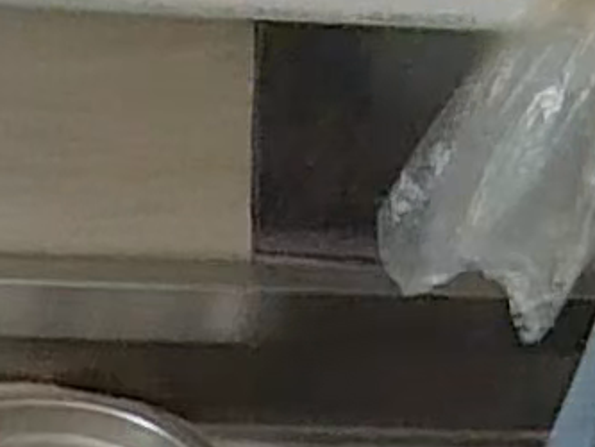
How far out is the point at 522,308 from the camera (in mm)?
613

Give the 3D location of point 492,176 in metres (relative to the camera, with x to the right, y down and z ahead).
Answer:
(0.096, -0.023, 0.570)

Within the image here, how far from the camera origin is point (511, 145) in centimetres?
56.4

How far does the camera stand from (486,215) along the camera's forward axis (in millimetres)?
574

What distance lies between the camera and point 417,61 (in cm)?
64.9

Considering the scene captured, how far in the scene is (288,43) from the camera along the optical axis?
659 millimetres

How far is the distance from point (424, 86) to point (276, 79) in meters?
0.086

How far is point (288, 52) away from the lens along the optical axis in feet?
2.168

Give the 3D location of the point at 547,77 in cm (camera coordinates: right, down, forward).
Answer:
(12.0, -7.0, 55.1)

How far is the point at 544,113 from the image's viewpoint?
55.3 cm

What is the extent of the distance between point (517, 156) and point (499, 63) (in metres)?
0.049

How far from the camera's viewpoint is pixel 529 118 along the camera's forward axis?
557 millimetres

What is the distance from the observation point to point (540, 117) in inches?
21.84

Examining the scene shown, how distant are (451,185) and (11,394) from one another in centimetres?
33.0

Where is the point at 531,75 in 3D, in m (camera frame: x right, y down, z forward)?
(0.113, -0.071, 0.557)
